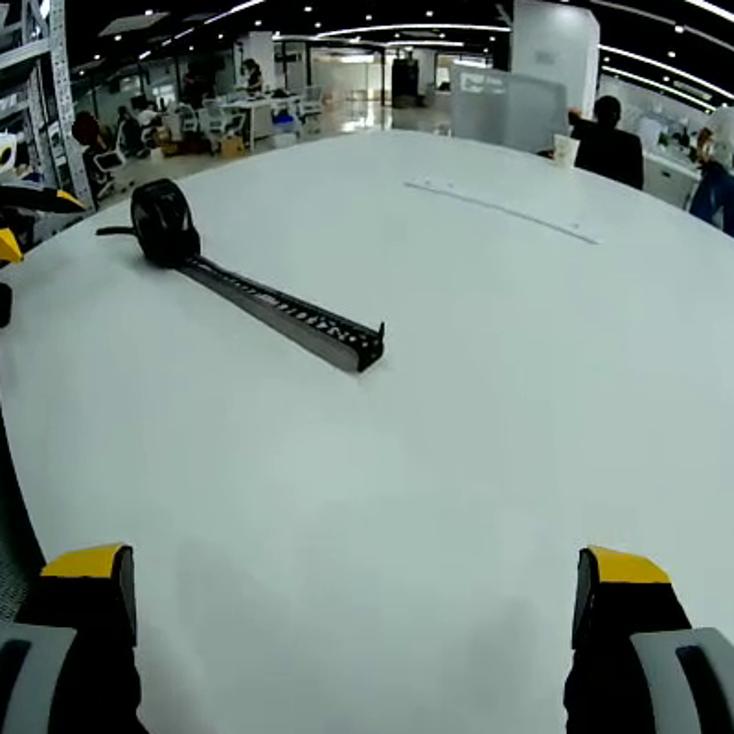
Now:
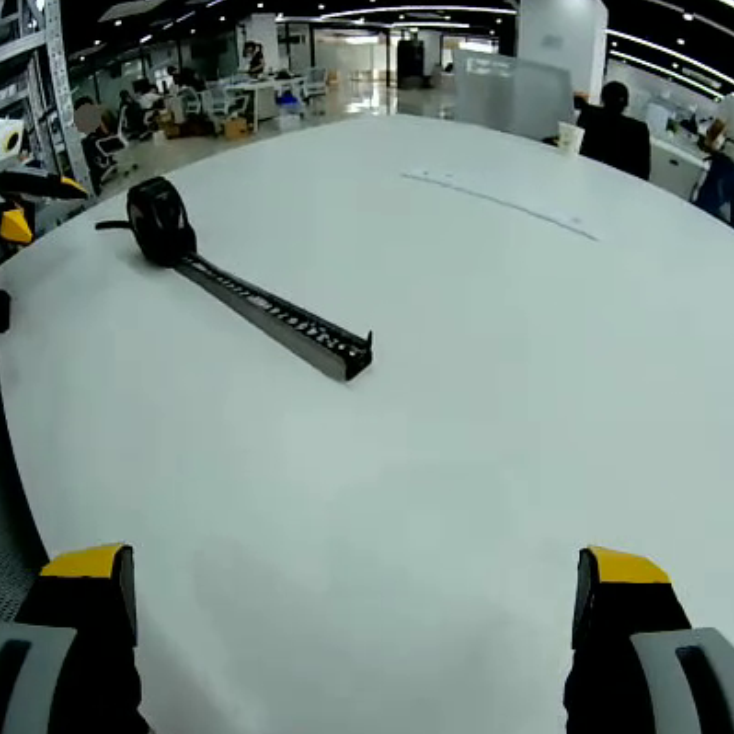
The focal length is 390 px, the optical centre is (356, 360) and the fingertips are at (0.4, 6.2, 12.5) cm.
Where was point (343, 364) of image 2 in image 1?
[355, 356]
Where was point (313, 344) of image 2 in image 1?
[324, 338]
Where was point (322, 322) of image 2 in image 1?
[332, 316]
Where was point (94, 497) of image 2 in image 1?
[90, 494]
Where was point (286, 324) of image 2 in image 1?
[294, 319]
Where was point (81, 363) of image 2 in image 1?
[81, 361]
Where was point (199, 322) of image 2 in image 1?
[204, 321]
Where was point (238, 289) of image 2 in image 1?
[244, 288]
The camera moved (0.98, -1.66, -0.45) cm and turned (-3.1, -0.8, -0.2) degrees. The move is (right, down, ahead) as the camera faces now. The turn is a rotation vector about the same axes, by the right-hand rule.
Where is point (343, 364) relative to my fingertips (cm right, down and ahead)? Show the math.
Match in image 1: (355, 356)
Lens distortion: small
Corrected for the turn = (355, 356) rotated by (3.1, 0.8, 0.2) degrees = (361, 335)
Disparity in y = 335 - 364 = -29 px
Pixels from centre = 335 - 360 = -25 px
Depth = (focal length * move down - pixels from centre * move ahead) / disparity = (390 * (-1.66) - (-25) * (-0.45)) / (-29) = (-647.4 - 11.25) / (-29) = -658.65 / (-29) = 22.7 cm
Right of the camera = (x - centre x) * depth / focal length = (343 - 356) * 22.7 / 390 = -0.8 cm
Down from the camera = (y - centre y) * depth / focal length = (364 - 360) * 22.7 / 390 = 0.2 cm
Offset = (right, down, depth) - fingertips = (-0.8, 0.2, 22.7) - (0.4, 6.2, 12.5) = (-1.2, -6.0, 10.2) cm
Between the fingers? no
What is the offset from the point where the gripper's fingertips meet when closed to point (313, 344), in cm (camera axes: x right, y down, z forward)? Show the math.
Match in image 1: (324, 338)
Lens distortion: small
Corrected for the turn = (324, 338) rotated by (3.1, 0.8, 0.2) degrees = (329, 317)
Disparity in y = 317 - 344 = -27 px
Pixels from centre = 317 - 360 = -43 px
Depth = (focal length * move down - pixels from centre * move ahead) / disparity = (390 * (-1.66) - (-43) * (-0.45)) / (-27) = (-647.4 - 19.35) / (-27) = -666.75 / (-27) = 24.7 cm
Right of the camera = (x - centre x) * depth / focal length = (313 - 356) * 24.7 / 390 = -2.7 cm
Down from the camera = (y - centre y) * depth / focal length = (344 - 360) * 24.7 / 390 = -1.0 cm
Offset = (right, down, depth) - fingertips = (-2.7, -1.0, 24.7) - (0.4, 6.2, 12.5) = (-3.1, -7.2, 12.2) cm
Between the fingers? no
